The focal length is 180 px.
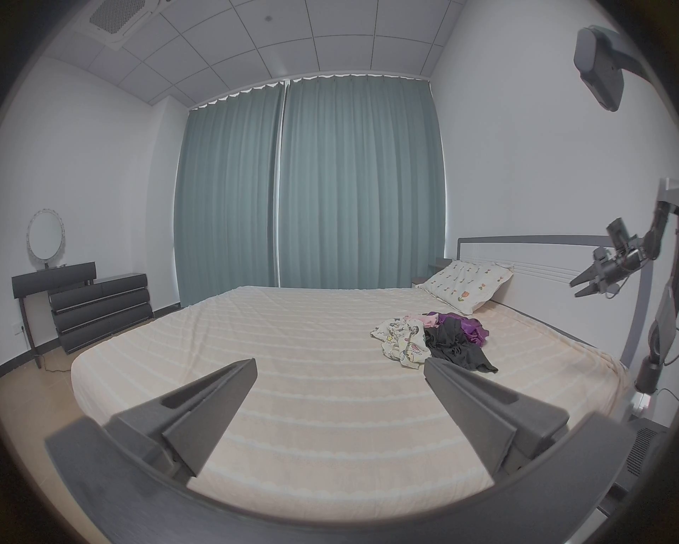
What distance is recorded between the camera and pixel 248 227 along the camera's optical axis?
1878 mm

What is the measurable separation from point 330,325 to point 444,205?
5.695 ft

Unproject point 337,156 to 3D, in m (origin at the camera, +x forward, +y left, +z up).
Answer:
(1.730, 0.009, 1.206)

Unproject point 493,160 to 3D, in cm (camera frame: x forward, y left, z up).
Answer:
(92.8, -109.5, 78.3)

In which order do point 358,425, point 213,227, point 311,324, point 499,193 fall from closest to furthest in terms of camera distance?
point 358,425, point 311,324, point 499,193, point 213,227

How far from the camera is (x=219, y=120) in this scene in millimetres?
1701

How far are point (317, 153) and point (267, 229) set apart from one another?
96.9 centimetres

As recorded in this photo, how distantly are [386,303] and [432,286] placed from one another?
47.2 centimetres

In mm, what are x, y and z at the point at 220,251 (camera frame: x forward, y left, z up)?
(1937, 1397, 234)

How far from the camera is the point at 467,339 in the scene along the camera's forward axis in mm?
577

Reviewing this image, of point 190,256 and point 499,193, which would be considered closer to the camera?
point 499,193

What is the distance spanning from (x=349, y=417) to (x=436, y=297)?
3.732 feet

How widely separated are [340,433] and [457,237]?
1.792 metres

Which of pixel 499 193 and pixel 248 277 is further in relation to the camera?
pixel 248 277

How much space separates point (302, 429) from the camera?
306 mm

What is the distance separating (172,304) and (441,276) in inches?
126.60

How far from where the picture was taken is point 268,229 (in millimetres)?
1866

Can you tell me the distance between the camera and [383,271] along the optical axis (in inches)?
73.69

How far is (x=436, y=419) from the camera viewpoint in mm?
308

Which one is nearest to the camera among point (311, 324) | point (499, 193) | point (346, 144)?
point (311, 324)

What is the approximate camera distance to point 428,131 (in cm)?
160.2

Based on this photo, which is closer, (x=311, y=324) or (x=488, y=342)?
(x=488, y=342)

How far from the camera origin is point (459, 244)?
4.798 ft
